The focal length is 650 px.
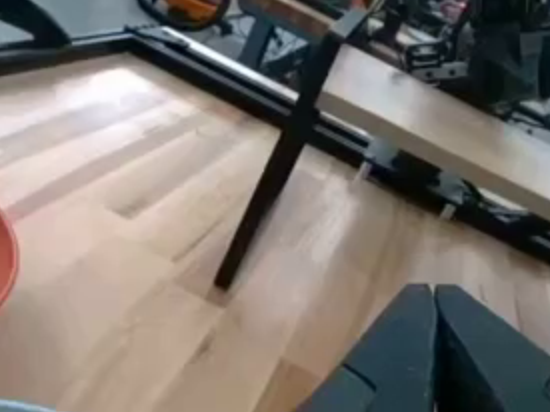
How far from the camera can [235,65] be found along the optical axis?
86.9 cm

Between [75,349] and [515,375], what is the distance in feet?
0.998

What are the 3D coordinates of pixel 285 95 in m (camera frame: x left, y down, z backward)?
(-0.015, -0.140, -0.822)

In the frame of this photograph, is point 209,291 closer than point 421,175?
Yes

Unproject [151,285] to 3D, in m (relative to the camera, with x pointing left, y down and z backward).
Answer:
(0.073, 0.048, -0.410)

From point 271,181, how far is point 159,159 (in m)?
0.194

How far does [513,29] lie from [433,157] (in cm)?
24.5

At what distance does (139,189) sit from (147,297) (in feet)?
0.435

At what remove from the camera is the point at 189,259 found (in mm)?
452

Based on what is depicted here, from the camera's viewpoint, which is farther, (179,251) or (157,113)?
(157,113)

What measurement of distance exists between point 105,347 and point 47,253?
8.1 centimetres

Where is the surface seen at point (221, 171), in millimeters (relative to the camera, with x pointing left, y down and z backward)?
(46, -32, -600)

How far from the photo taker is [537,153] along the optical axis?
19.19 inches

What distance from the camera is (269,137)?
2.390ft

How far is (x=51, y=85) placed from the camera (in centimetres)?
61.6

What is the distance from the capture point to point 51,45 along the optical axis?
0.650 m

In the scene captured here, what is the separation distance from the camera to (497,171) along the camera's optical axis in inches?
15.18

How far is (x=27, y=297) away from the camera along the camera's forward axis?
36.2cm

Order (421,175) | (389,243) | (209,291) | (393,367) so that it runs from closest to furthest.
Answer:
(393,367), (209,291), (389,243), (421,175)

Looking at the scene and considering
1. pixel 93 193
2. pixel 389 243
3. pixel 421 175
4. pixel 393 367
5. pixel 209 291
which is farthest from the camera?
pixel 421 175

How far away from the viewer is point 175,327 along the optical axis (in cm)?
38.3

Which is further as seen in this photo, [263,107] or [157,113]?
[263,107]

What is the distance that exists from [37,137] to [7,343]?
0.228m
